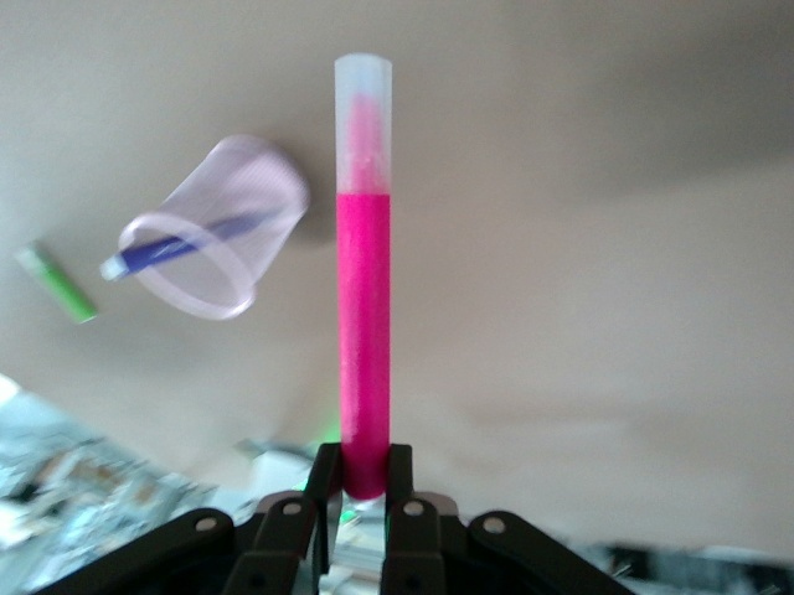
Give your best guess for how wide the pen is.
That'd be about 0.6 inches.
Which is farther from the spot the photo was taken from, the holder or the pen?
The holder is the more distant one.
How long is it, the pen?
Best guess, 4.9 inches.
